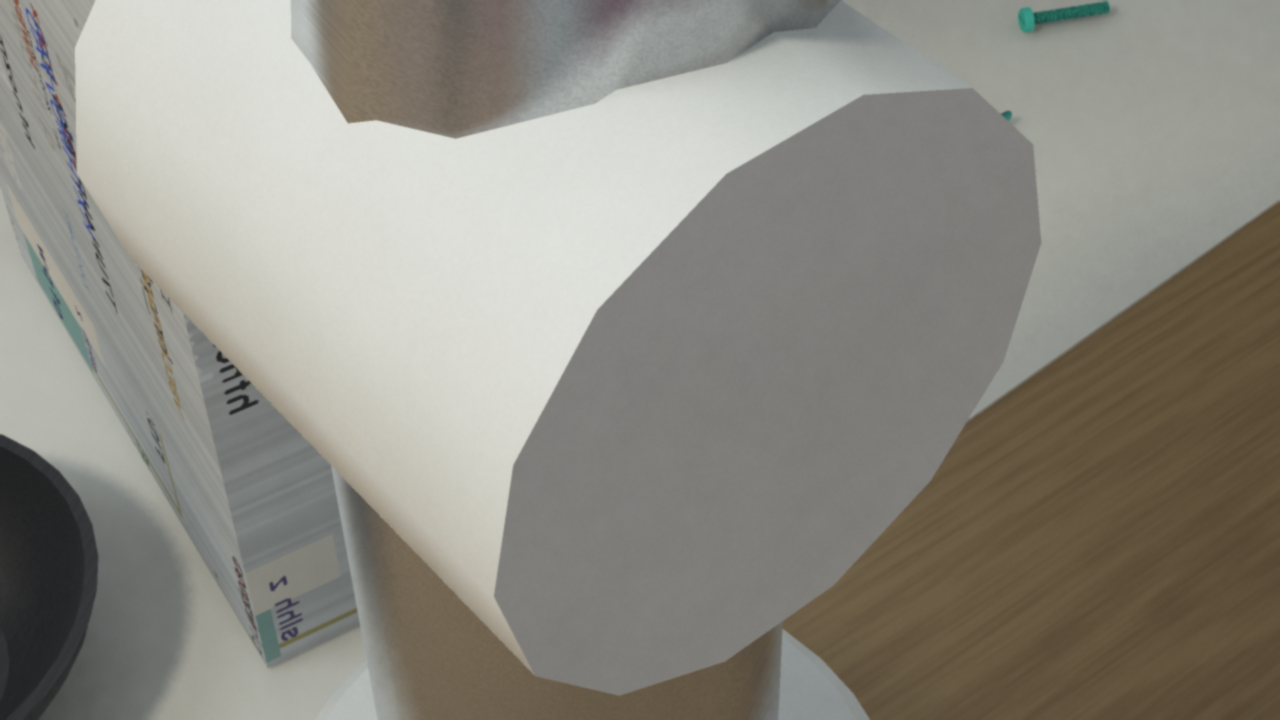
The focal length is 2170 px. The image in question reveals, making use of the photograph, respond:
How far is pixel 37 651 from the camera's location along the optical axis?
0.503 metres

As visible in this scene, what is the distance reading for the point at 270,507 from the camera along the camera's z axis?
18.68 inches

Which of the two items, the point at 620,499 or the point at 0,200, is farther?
the point at 0,200

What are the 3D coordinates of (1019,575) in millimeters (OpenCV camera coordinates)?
(92, 52, 527)

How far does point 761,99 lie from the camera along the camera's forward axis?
0.863 feet

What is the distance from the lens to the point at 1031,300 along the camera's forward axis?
1.940ft

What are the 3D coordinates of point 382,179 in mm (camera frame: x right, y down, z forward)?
(-33, -23, 276)

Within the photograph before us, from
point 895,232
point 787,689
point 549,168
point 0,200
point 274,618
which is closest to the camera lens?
point 549,168

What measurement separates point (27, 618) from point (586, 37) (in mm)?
304

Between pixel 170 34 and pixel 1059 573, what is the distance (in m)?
0.295

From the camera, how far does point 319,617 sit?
0.508 metres

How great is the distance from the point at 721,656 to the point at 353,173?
0.094 metres

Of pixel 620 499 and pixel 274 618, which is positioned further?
pixel 274 618

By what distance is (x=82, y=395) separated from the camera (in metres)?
0.573

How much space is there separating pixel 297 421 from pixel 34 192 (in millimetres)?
251

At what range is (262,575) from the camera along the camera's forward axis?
1.599ft

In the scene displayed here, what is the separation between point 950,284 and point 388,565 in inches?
3.96

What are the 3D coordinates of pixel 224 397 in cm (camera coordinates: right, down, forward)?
(-8.5, 0.8, 44.6)

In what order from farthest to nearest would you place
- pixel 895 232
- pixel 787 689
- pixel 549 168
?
pixel 787 689 > pixel 895 232 > pixel 549 168

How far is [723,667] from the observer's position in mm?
360

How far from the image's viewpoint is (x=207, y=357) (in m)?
0.436

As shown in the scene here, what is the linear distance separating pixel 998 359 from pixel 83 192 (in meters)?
0.232

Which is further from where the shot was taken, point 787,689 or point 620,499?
point 787,689
